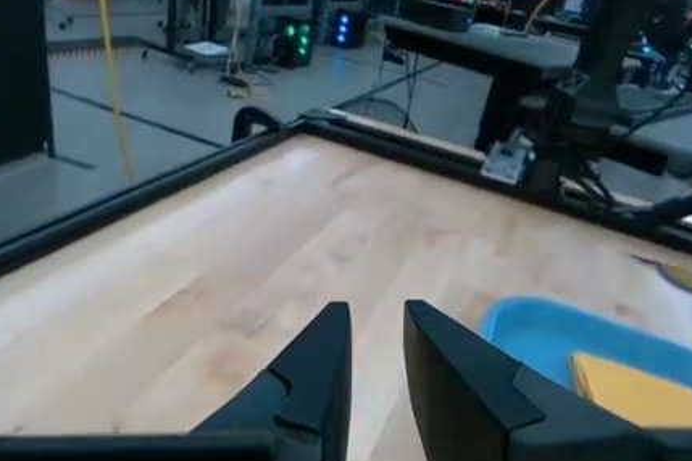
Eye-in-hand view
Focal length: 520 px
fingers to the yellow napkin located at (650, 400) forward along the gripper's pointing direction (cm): 23
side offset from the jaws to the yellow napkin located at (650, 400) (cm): 24 right
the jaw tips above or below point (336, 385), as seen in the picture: above
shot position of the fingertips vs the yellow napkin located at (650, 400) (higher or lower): higher
